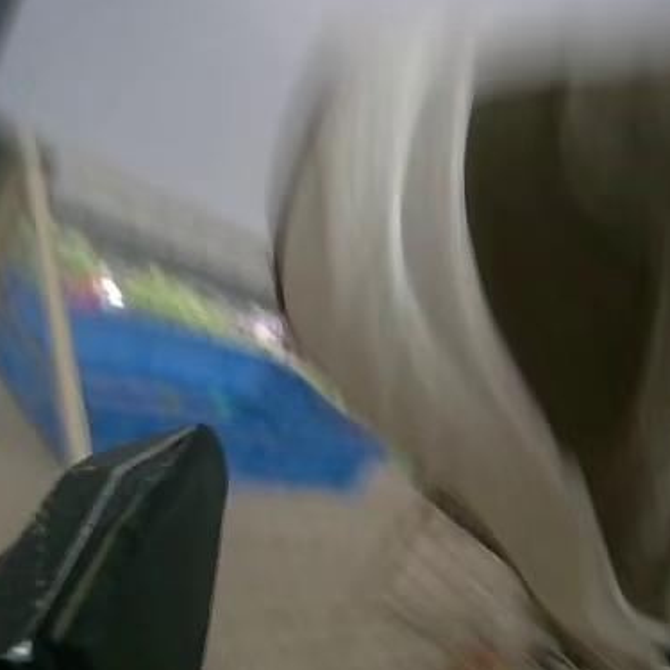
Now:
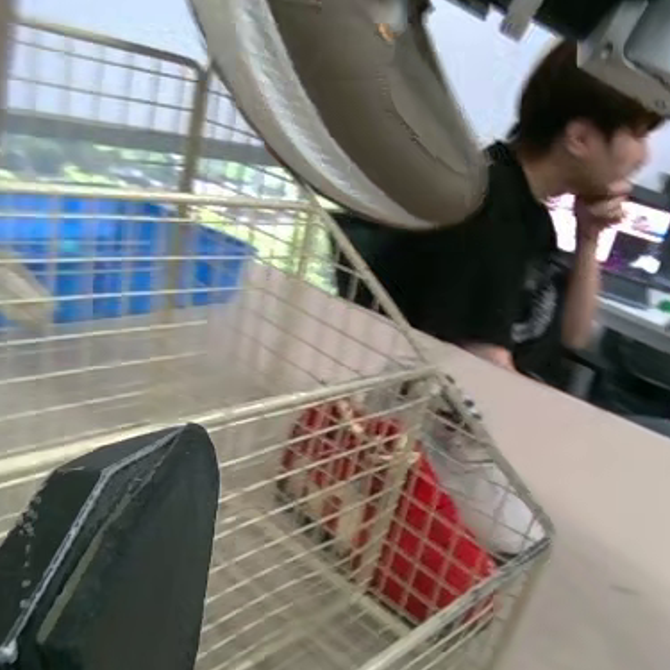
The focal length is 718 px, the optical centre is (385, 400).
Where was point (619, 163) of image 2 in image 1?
out of view
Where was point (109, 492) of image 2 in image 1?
on the gripper
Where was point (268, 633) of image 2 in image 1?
out of view
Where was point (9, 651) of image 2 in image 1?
on the gripper
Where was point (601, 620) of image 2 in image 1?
out of view
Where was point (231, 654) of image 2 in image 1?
out of view
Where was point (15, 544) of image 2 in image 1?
on the gripper
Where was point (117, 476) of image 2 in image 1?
on the gripper
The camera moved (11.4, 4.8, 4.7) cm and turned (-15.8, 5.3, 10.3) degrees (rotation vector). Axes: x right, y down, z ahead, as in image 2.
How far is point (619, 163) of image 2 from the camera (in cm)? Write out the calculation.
In image 1: out of view, so can't triangulate
Estimated depth: about 103.0 cm
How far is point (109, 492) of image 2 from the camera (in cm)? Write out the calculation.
In image 1: it moves with the camera, so can't triangulate
Estimated depth: about 7.0 cm
